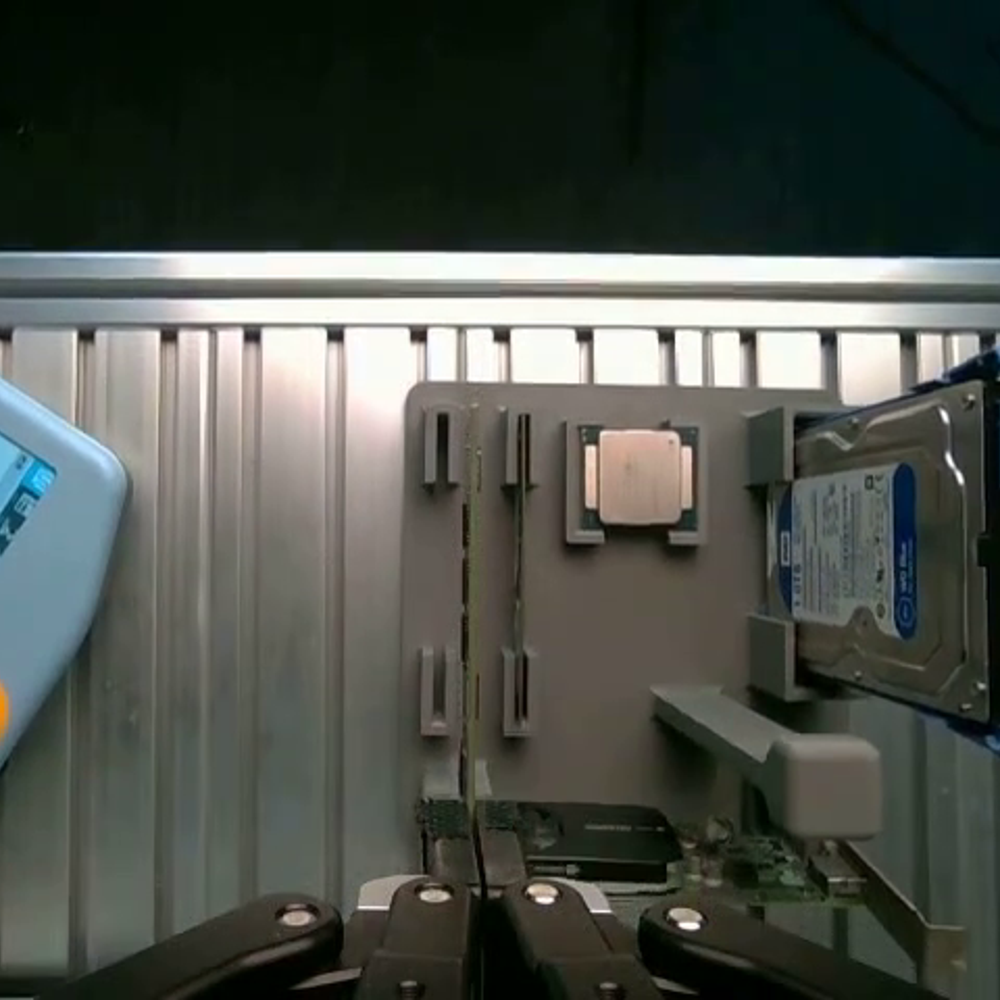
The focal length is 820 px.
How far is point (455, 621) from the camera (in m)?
0.38
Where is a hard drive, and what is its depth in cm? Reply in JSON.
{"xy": [913, 521], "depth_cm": 26.8}
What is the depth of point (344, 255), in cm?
39.5
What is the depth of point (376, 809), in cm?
38.1
